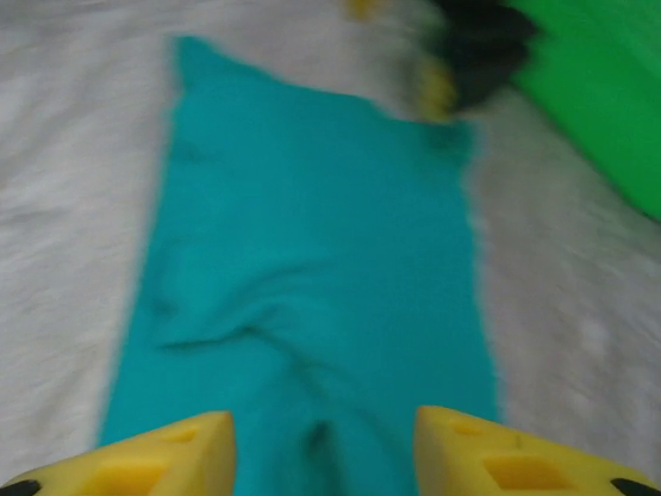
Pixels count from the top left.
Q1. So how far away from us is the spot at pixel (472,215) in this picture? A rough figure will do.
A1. Approximately 33 cm

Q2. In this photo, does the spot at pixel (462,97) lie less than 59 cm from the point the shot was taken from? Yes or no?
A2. Yes

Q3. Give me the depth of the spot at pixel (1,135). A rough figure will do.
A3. Approximately 23 cm

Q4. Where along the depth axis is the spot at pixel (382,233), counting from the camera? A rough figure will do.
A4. Approximately 29 cm

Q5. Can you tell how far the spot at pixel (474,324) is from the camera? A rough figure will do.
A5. Approximately 29 cm

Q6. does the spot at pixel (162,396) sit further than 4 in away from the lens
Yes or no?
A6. Yes

